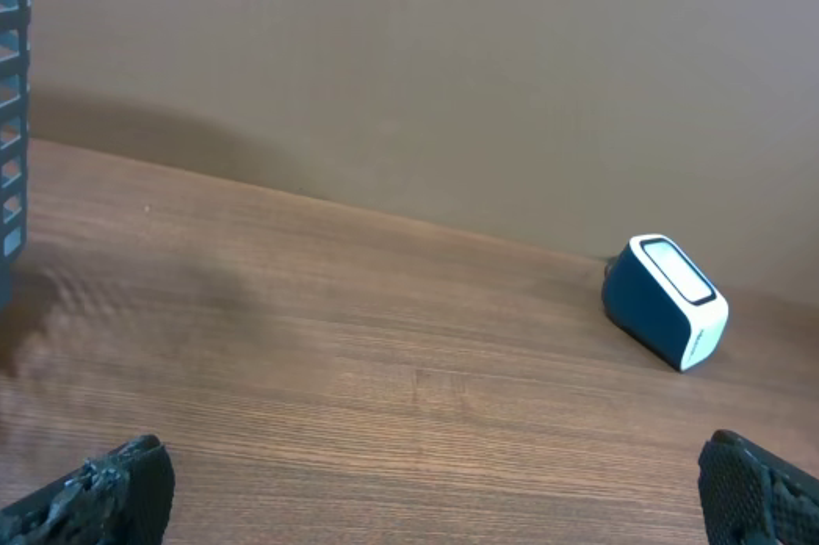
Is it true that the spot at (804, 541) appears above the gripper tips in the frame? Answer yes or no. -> No
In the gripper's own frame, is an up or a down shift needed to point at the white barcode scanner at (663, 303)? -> down
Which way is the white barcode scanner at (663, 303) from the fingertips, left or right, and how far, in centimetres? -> 21 right
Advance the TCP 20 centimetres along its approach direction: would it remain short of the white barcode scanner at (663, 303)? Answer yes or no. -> Yes
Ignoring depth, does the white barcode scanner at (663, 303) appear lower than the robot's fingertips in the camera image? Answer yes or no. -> No
